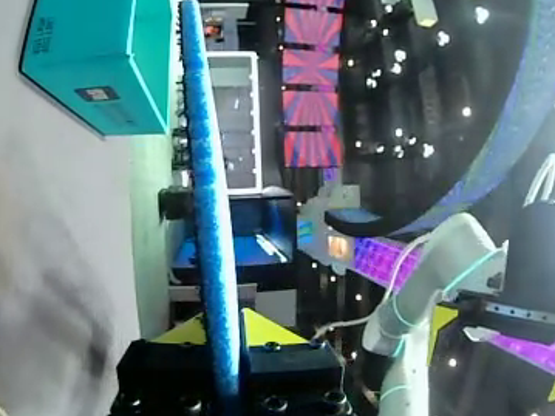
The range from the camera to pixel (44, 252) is 35.0 centimeters.
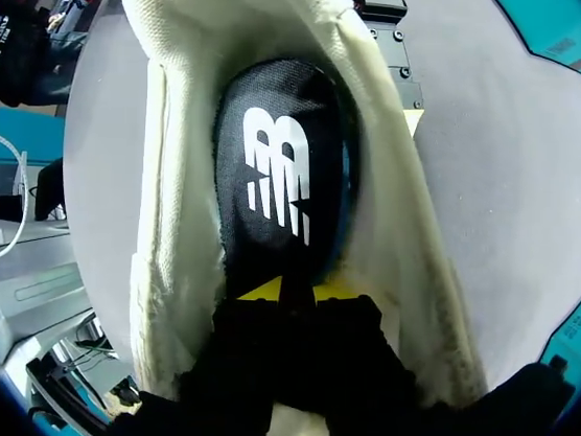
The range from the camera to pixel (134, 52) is 14.4 centimeters.
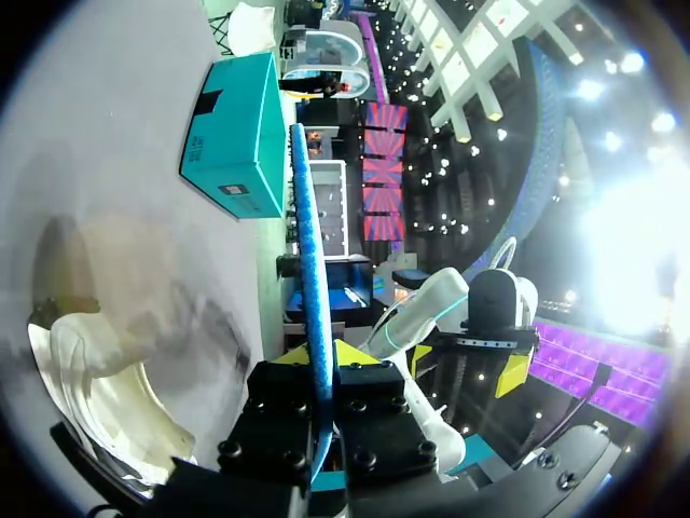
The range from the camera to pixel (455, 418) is 447.8 centimeters.
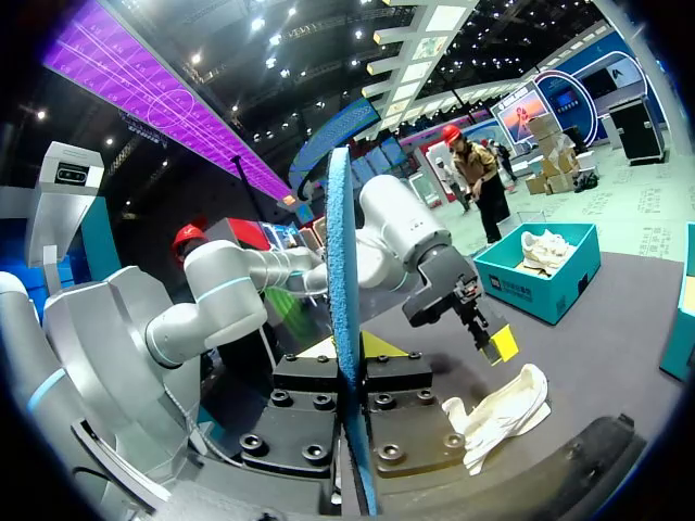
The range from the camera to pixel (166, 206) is 544.2 centimeters.
